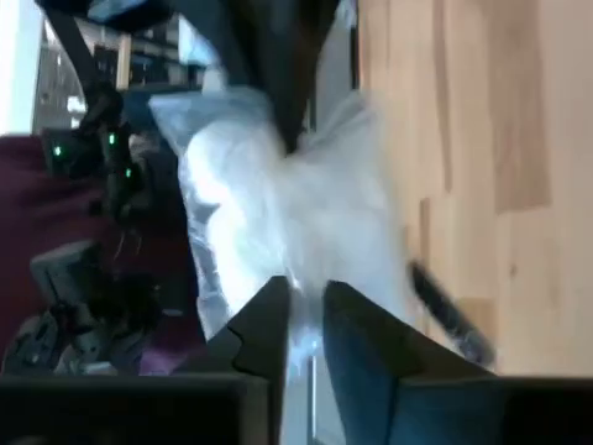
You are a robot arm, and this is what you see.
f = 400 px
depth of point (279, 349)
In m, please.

Roughly 0.069 m from the viewpoint.

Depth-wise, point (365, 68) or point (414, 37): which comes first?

Point (414, 37), by the look of it.

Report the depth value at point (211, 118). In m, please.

Depth: 0.135 m.

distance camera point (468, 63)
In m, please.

0.394 m, roughly.

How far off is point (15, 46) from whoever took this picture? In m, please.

Estimated at 3.966 m.

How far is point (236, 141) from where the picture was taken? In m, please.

Estimated at 0.134 m.

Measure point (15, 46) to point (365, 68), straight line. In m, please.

The distance is about 4.869 m.

